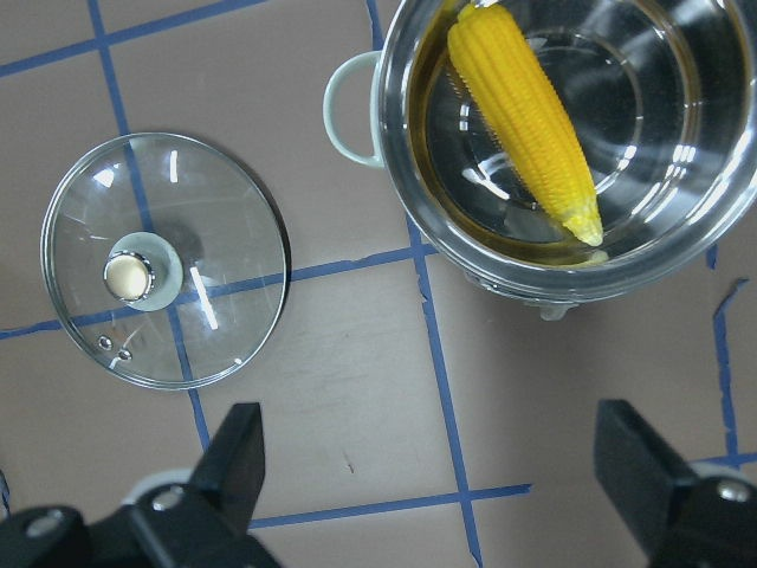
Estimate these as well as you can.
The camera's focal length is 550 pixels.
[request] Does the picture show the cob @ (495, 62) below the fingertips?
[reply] No.
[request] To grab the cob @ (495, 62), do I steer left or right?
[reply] Easy: right.
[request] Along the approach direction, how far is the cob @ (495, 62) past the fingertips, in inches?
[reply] Roughly 9.2 in ahead of the tips.
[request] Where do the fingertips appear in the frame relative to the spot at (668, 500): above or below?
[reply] The fingertips appear above the spot at (668, 500) in the frame.
